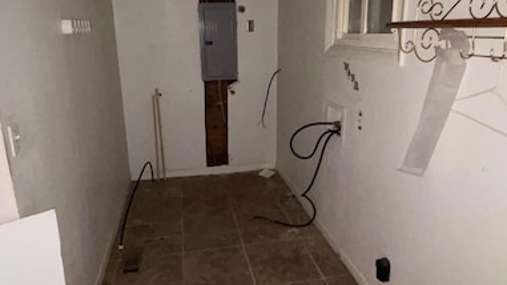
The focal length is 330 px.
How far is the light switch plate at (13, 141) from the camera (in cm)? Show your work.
Opposite edges: (11, 124), (13, 157)
Physical span ≈ 11.6 cm
Apparent span = √((13 − 11)² + (157 − 124)²) = 33 px
Depth = focal length × physical span / apparent span = 330 × 11.6 / 33 = 116.0 cm
